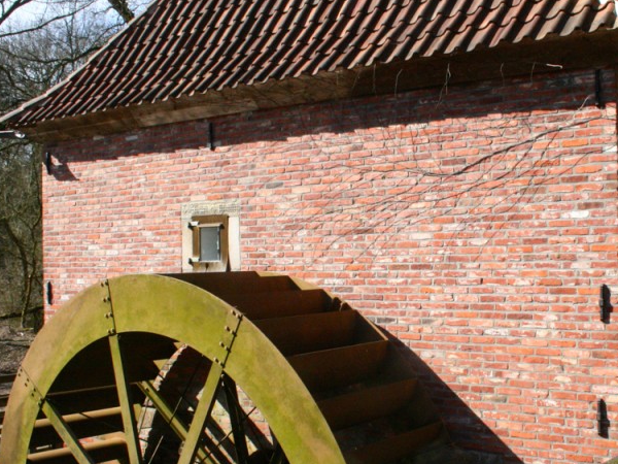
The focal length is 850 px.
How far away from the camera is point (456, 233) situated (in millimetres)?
6126

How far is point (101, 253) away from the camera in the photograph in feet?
28.7

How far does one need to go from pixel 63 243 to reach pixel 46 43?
40.4 ft

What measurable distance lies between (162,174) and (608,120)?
429 centimetres

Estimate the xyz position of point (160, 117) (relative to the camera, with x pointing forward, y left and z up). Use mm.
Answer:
(7992, 1362, 1056)

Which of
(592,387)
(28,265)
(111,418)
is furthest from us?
(28,265)

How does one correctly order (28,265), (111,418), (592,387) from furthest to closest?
(28,265)
(111,418)
(592,387)

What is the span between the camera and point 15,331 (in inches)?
781

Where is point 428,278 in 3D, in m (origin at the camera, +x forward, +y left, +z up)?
(6.26, -0.90, -0.35)

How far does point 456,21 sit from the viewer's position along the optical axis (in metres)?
5.95

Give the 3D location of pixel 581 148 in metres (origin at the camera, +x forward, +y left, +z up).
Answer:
(5.58, -1.83, 0.56)

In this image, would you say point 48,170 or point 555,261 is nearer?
point 555,261

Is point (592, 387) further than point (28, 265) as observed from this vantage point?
No

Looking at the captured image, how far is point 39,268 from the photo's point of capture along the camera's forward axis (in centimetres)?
1986

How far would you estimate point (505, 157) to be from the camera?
19.4 feet

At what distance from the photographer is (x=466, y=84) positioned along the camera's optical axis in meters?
6.09

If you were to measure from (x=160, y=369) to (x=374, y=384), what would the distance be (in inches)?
93.6

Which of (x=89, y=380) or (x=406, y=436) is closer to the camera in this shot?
(x=406, y=436)

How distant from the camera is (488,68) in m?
5.91

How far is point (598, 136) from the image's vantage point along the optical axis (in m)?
5.52

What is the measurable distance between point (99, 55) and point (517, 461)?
19.9ft

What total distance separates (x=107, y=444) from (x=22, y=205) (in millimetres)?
12496

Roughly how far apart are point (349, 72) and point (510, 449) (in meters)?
2.99
